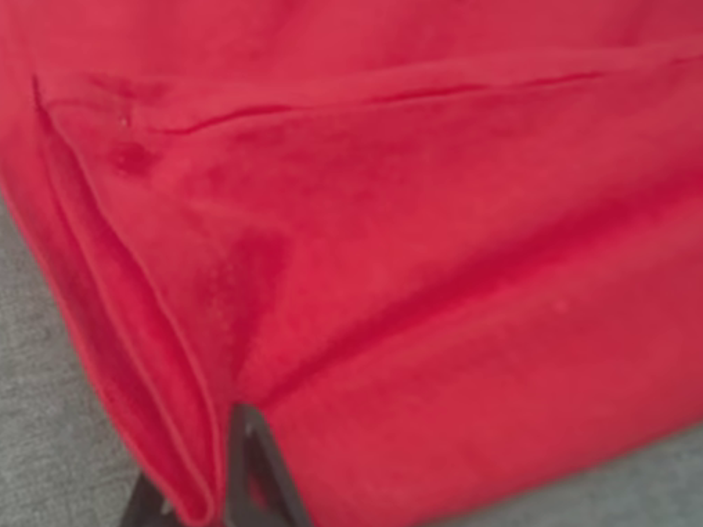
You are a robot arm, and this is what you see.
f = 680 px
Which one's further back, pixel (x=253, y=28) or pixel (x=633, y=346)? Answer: pixel (x=253, y=28)
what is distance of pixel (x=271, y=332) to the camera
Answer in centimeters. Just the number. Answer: 12.1
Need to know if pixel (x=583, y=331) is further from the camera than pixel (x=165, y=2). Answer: no
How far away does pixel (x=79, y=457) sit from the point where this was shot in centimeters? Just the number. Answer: 11.2
